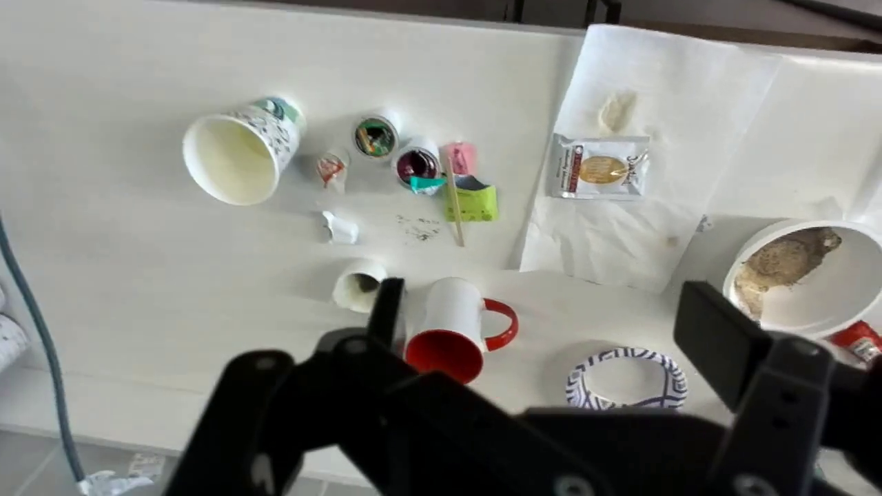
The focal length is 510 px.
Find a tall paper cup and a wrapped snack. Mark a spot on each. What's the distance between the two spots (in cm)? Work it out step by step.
Tall paper cup: at (241, 156), depth ≈ 49.5 cm
Wrapped snack: at (601, 167), depth ≈ 52.2 cm
Difference in the image plane ≈ 36.0 cm
Depth difference = 52.2 − 49.5 = 2.7 cm
Distance = √(difference in the image plane² + depth difference²) = √(36.0² + 2.7²) = 36.1 cm
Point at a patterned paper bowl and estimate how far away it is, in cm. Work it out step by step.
Position in the image: (626, 355)
Opposite edges: (567, 378), (685, 377)
Span in pixels = √((685 − 567)² + (378 − 377)²) = 118 px
Actual span ≈ 14.9 cm
Distance from the camera = focal length × actual span / span in pixels = 510 × 14.9 / 118 = 64.4 cm
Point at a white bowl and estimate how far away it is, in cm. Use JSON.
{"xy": [812, 275], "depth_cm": 55.8}
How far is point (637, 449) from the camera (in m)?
0.087
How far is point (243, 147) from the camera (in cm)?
49.2
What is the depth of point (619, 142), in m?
0.510
